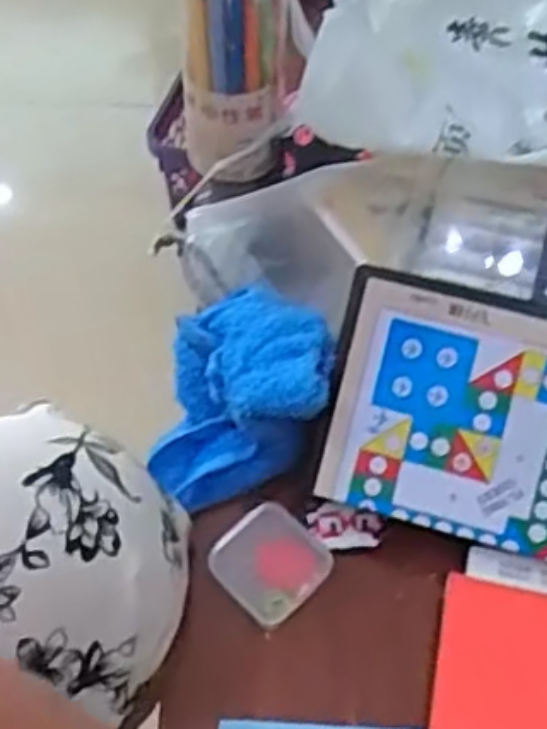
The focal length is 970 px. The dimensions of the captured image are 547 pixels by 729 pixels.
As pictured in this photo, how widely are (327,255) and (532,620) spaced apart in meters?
0.215

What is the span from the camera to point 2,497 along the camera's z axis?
38.8 centimetres

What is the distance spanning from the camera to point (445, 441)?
44.5 cm

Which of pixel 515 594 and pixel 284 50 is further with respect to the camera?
pixel 284 50

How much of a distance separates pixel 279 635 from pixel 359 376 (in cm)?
12.4

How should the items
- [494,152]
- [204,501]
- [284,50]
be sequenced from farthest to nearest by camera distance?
[284,50] > [204,501] > [494,152]

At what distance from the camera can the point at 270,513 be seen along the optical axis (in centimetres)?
46.5

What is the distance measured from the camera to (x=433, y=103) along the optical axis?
1.405 feet

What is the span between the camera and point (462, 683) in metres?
0.423

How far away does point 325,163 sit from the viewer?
1.841ft

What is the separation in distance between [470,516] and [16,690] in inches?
10.02

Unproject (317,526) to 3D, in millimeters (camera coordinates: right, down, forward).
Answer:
(21, 78, 473)

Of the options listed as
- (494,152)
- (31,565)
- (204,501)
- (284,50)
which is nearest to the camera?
(31,565)

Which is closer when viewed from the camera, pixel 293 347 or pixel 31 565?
pixel 31 565

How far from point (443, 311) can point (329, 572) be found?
0.132 m

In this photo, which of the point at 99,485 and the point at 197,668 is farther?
the point at 197,668

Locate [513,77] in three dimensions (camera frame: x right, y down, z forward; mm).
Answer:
(122, -146, 486)

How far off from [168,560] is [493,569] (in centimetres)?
14.9

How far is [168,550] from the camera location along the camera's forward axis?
0.412 meters

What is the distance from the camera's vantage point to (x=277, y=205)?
54.6cm

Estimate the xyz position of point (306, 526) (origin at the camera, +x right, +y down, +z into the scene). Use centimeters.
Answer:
(1.6, 7.7, 47.0)

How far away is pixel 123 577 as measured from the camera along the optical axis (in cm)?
38.8

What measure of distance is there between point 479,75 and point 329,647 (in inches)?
11.25
